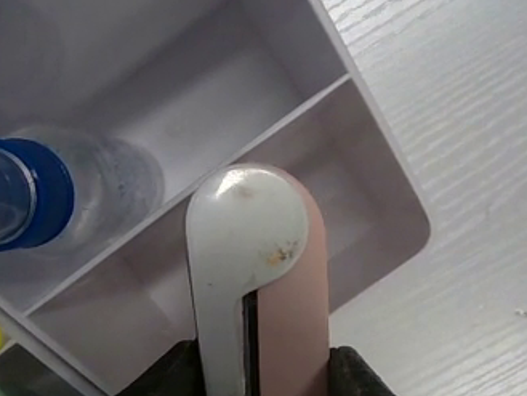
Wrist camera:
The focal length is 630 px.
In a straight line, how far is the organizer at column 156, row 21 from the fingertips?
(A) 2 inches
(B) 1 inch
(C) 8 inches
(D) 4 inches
D
